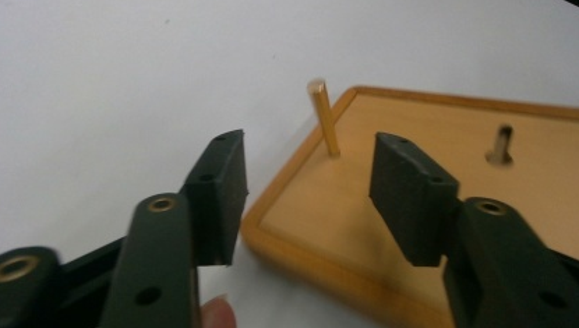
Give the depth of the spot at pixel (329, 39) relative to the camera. Its depth is about 24.0 centimeters.
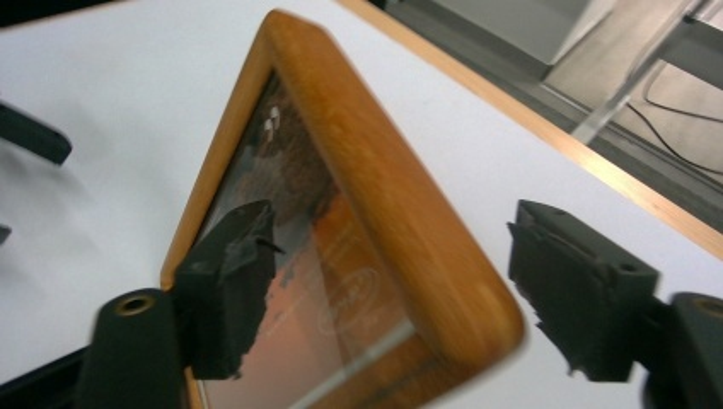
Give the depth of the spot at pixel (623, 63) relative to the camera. Its depth is about 177.3 centimeters.
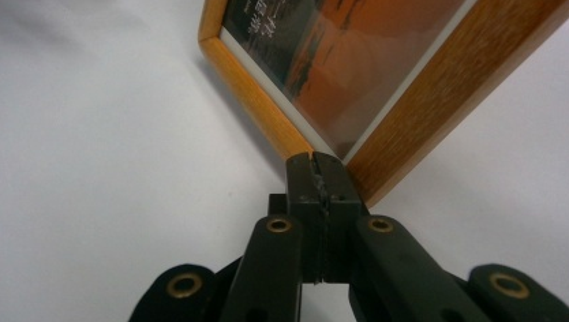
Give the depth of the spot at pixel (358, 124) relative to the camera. Its depth is about 8.5 centimeters.
